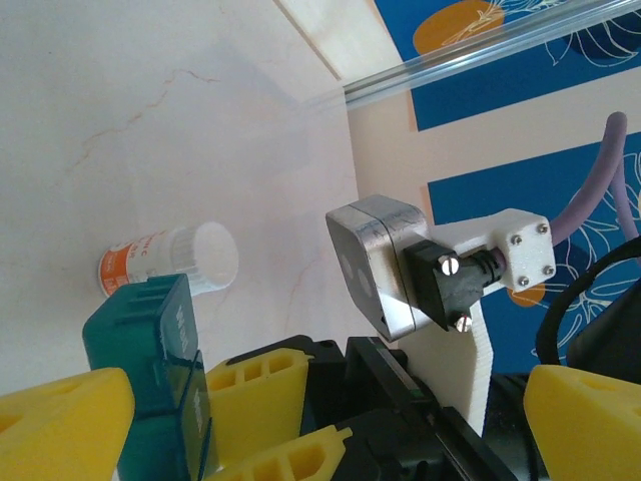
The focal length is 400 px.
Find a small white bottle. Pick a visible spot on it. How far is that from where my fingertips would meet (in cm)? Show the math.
Where the fingertips would meet: pixel (327, 386), depth ≈ 9.4 cm
Small white bottle: pixel (203, 253), depth ≈ 22.4 cm
Forward = object depth − fingertip depth = 22.4 − 9.4 = 13.0 cm
Right of the fingertips ≈ -6.8 cm
Down from the fingertips ≈ -2.7 cm
Distance = √(forward² + right² + down²) = √(13.0² + (-6.8)² + (-2.7)²) = 14.9 cm
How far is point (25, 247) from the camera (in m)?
0.215
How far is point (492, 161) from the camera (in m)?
0.734
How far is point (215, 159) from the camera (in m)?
0.385
